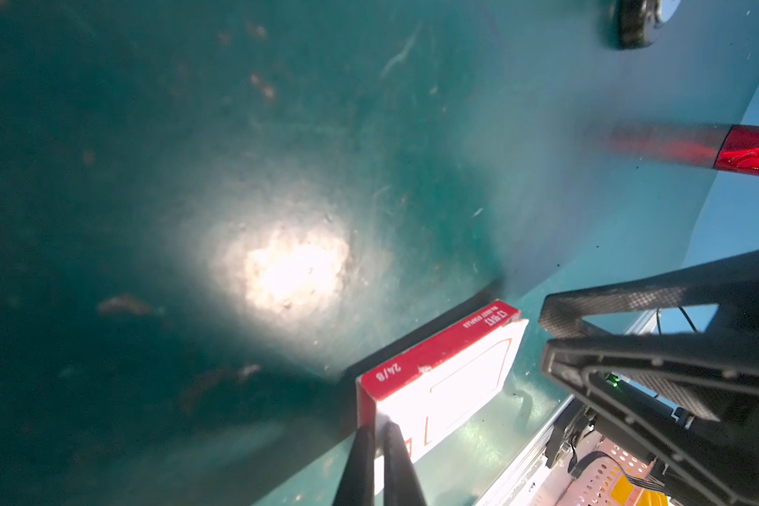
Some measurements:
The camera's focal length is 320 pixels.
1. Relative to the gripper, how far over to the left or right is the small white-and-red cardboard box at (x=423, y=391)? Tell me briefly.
Close to 1.5 centimeters to the right.
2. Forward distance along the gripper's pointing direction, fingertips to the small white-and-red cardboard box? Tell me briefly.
About 0.7 centimeters, forward only.
